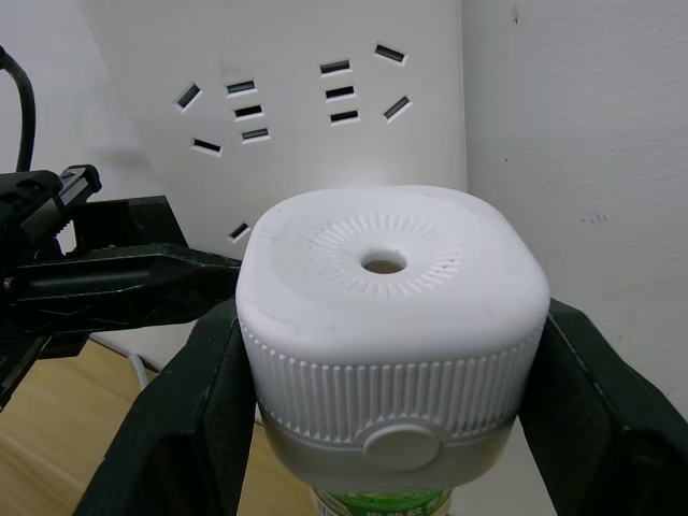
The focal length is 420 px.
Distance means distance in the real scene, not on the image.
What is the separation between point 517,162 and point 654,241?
0.05m

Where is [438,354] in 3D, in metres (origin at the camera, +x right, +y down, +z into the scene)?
(0.014, 0.014, 0.064)

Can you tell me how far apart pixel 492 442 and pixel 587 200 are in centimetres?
10.5

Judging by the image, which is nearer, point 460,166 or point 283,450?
point 283,450

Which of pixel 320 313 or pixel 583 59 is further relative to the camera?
pixel 583 59

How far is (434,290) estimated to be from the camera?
0.234 ft

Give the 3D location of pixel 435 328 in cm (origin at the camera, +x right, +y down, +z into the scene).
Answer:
(1.4, 1.1, 6.4)

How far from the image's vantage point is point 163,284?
0.12m

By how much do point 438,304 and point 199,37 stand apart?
82 millimetres

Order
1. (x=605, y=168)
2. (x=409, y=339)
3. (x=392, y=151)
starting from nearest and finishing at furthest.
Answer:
1. (x=409, y=339)
2. (x=392, y=151)
3. (x=605, y=168)

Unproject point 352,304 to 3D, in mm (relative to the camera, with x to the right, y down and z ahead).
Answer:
(1, 7, 68)

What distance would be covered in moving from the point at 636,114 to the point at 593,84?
0.02 m

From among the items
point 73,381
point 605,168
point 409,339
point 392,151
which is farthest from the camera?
point 73,381

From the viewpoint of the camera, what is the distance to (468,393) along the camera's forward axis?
2.68 inches

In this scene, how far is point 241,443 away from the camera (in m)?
0.08

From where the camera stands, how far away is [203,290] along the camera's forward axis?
11.9 centimetres

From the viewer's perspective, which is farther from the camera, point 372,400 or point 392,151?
point 392,151

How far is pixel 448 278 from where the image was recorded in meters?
0.07

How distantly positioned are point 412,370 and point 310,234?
0.04 metres

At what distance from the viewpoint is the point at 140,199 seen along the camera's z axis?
0.494ft

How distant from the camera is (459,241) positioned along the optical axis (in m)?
0.08

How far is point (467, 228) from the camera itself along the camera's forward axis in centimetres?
8.8

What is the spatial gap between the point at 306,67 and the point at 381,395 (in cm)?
7.8
